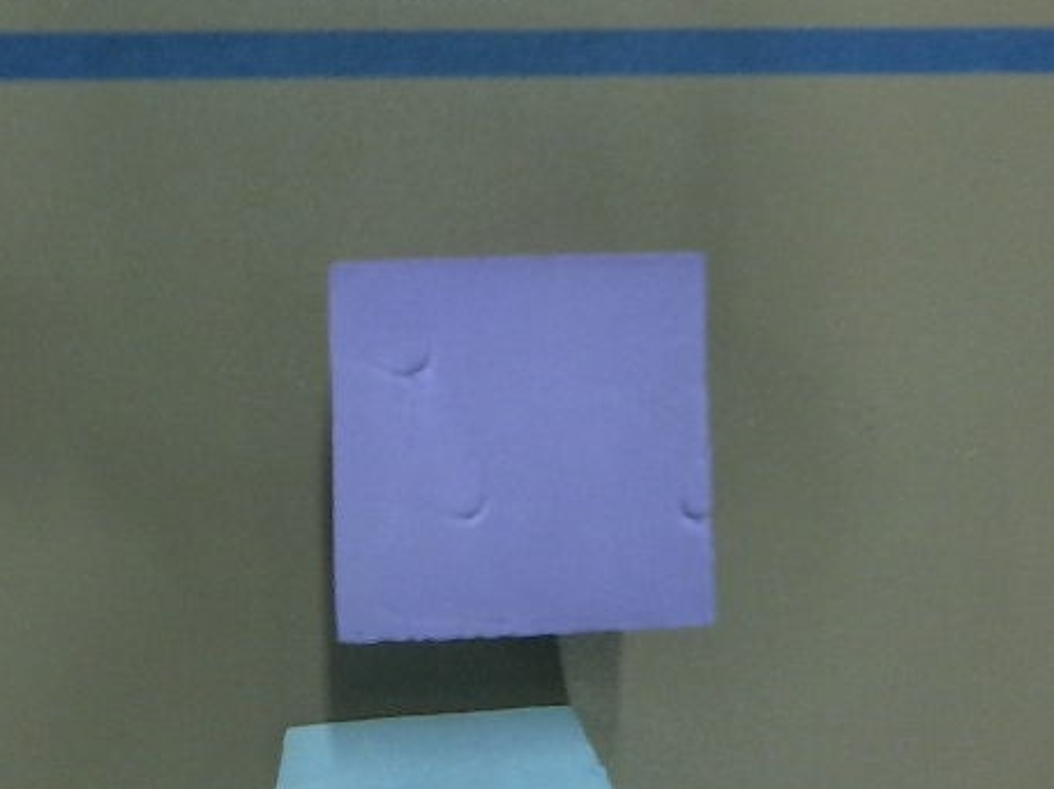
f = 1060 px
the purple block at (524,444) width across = 6 cm
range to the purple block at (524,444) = 17 cm
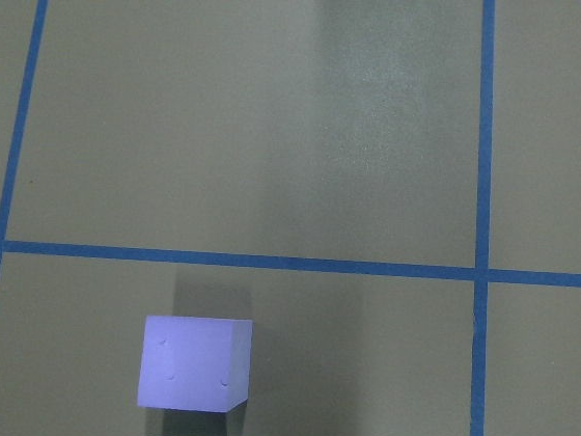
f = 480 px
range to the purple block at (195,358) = 32 cm
